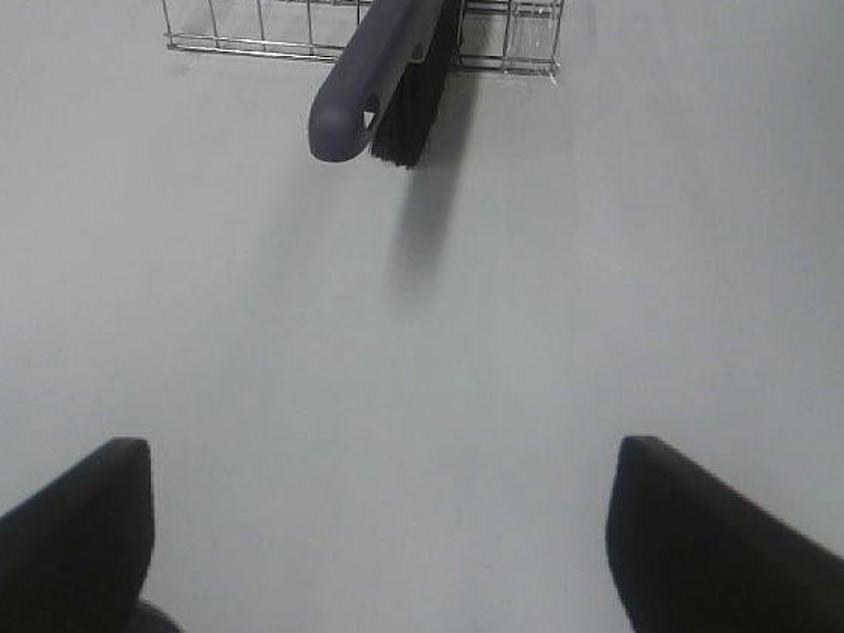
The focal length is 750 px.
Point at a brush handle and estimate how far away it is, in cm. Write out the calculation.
Position in the image: (391, 37)
Edge pixels: (352, 37), (404, 69)
Size in the image = sqrt((404 - 352)**2 + (69 - 37)**2) = 61 px
Real size ~ 3.0 cm
Distance from the camera = focal length * real size / size in the image = 750 * 3.0 / 61 = 36.9 cm
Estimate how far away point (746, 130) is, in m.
0.53
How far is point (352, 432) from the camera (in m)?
0.37
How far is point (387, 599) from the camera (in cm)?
32.6
